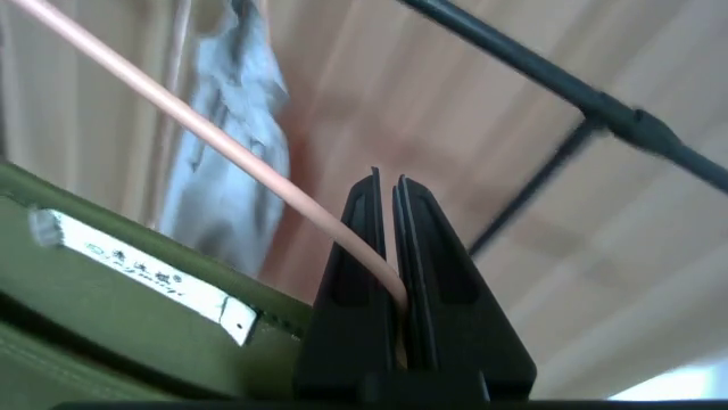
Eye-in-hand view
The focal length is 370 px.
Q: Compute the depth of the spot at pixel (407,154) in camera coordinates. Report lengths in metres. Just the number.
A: 0.832
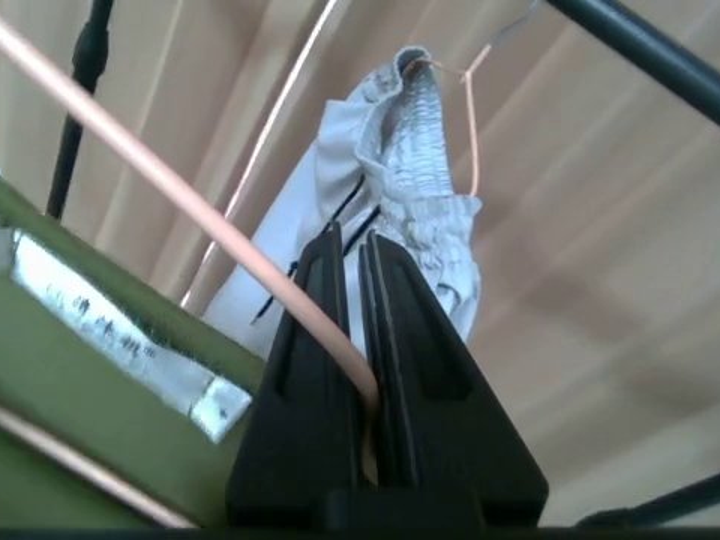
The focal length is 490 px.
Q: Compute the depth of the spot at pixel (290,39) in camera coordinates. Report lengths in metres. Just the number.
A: 0.718
